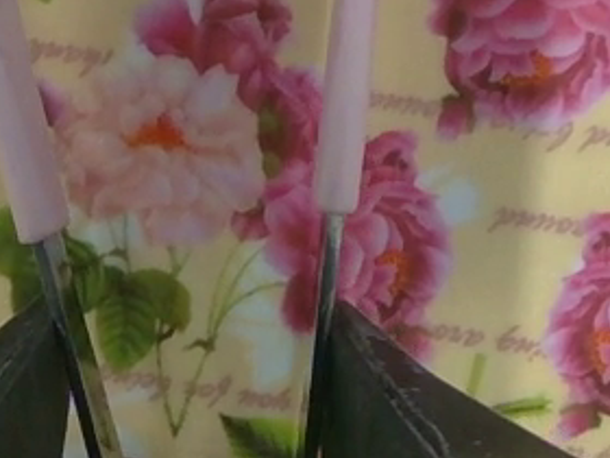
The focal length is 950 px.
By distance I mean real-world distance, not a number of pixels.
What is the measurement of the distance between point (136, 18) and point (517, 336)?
3.09 inches

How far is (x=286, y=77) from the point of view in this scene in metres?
0.146

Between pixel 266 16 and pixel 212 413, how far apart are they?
65 mm

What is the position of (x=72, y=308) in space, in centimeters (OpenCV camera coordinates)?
(-3.6, 1.2, 14.5)

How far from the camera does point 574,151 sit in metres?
0.149

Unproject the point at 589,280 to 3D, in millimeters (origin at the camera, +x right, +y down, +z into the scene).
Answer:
(44, 8, 153)

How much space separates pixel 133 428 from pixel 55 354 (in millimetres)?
39

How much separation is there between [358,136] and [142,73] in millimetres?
35

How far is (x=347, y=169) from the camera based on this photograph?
0.146m

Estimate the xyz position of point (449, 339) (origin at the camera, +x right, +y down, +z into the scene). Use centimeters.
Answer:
(2.3, 1.8, 15.5)

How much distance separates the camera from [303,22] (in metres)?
0.144

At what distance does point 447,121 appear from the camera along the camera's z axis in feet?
0.485

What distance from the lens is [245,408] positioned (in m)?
0.157

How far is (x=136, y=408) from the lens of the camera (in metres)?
0.157

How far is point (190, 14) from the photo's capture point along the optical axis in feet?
0.470

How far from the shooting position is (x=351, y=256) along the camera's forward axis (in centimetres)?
15.2

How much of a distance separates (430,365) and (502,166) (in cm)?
3.4

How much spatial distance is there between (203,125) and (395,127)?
0.030 m
